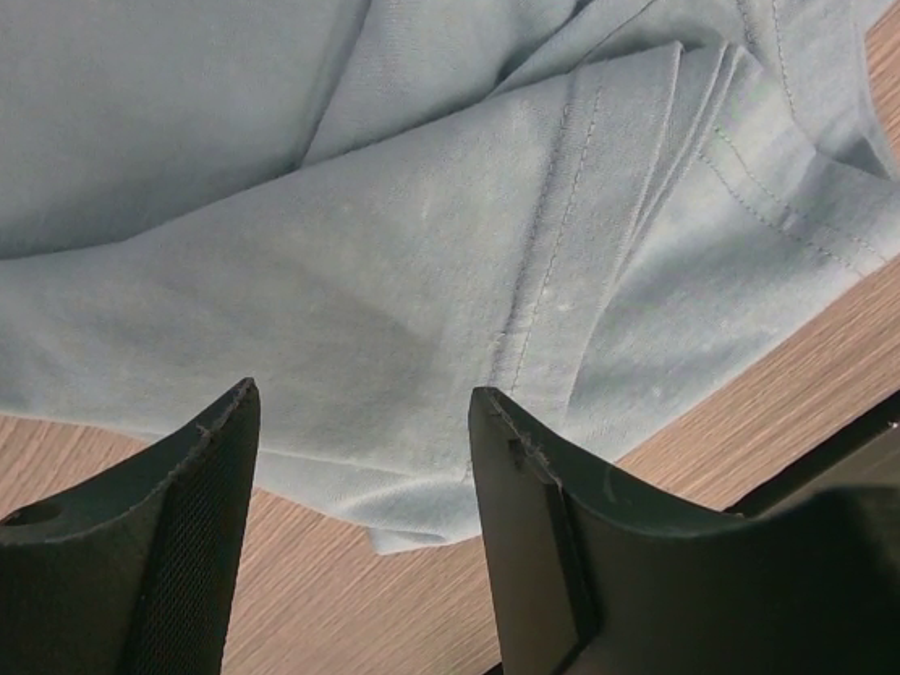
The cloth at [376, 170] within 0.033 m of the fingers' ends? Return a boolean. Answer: False
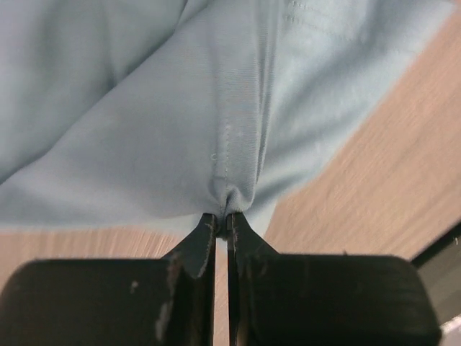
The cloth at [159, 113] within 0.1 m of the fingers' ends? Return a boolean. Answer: True
